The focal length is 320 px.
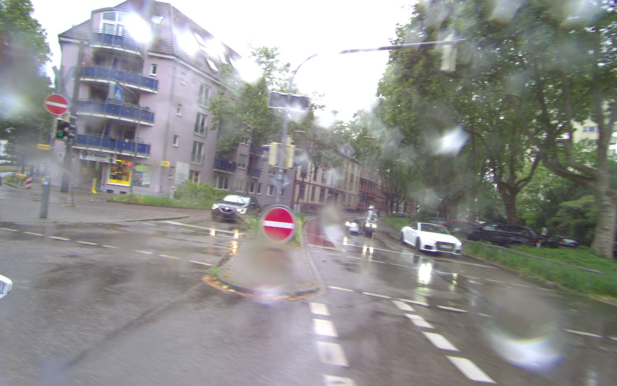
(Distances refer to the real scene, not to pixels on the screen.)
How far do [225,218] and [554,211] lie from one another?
2084 inches

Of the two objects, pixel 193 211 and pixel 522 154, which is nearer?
pixel 193 211

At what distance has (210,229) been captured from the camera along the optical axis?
12.1 metres

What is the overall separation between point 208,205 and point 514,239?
19.9 m

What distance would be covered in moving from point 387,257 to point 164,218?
9.09m

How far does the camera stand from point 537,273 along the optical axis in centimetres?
1115

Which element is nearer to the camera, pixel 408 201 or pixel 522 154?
pixel 522 154

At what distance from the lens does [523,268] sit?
1192 cm

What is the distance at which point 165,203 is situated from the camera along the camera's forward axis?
20517 millimetres

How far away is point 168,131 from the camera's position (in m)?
27.9

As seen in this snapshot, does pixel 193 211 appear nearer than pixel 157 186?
Yes

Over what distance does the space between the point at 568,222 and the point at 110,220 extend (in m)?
49.7

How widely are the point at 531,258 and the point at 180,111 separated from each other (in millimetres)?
28218

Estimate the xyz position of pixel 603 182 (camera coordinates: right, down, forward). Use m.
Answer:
(12.46, -0.77, 13.46)

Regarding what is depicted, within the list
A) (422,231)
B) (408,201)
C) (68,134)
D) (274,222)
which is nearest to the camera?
(274,222)

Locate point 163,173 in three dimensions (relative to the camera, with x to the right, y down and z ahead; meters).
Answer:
(-12.87, -2.34, 27.86)

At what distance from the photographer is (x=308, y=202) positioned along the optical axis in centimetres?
573

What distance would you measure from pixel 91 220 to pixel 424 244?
1284cm

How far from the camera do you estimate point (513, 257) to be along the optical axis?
42.1 ft

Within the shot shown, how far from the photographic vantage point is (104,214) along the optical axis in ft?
40.5

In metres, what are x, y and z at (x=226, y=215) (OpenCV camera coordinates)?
(-4.08, 0.67, 15.46)

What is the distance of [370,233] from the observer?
1837 cm

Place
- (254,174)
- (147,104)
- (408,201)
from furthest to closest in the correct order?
1. (408,201)
2. (254,174)
3. (147,104)
